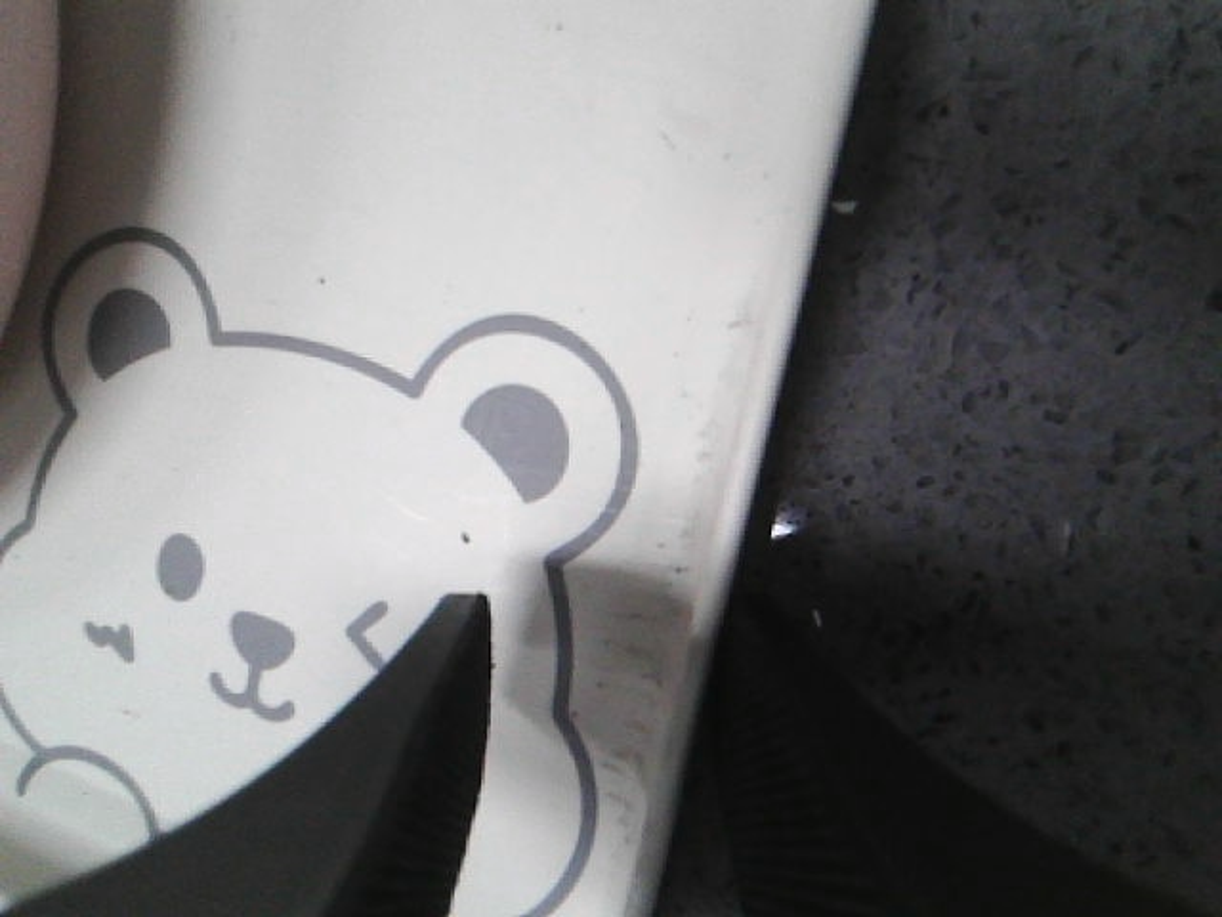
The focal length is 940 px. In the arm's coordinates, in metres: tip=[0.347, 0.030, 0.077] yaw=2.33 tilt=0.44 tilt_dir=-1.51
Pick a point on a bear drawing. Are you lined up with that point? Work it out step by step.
Bear drawing: at (249, 535)
Going straight down, the gripper lands at: (629, 647)
Offset right in the image ~ -0.063 m
Offset up in the image ~ 0.010 m
Image right, in the arm's axes = (cos(yaw), sin(yaw)) = (cos(2.33), sin(2.33)) = (-0.688, 0.725)
Image up, in the arm's axes = (-sin(yaw), cos(yaw)) = (-0.725, -0.688)
Move = offset right * image right + offset up * image up = -0.063 * (-0.688, 0.725) + 0.010 * (-0.725, -0.688) = (0.036, -0.053) m
Goal = tip + move = (0.347, 0.030) + (0.036, -0.053) = (0.383, -0.023) m
Length of the move = sqrt(0.036**2 + (-0.053)**2) = 0.064 m
Lined up (within 0.02 m)? 0.064 >= 0.02, so no
